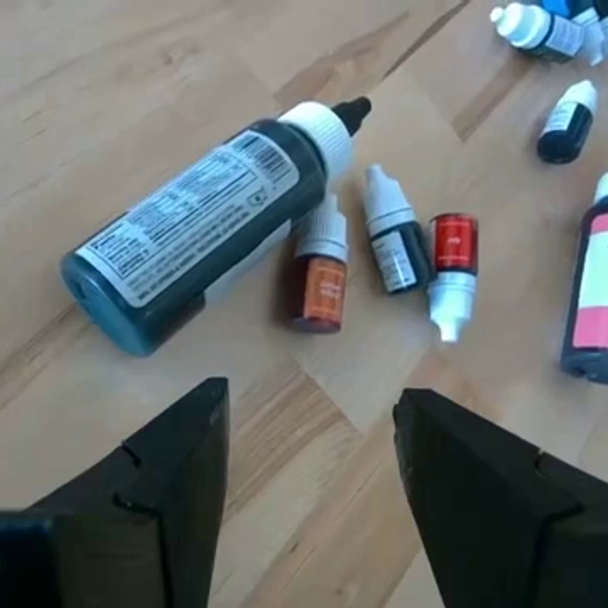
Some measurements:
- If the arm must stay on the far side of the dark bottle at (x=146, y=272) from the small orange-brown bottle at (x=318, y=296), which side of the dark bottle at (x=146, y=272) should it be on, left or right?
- Left.
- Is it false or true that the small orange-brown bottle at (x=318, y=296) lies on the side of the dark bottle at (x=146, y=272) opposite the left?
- True.
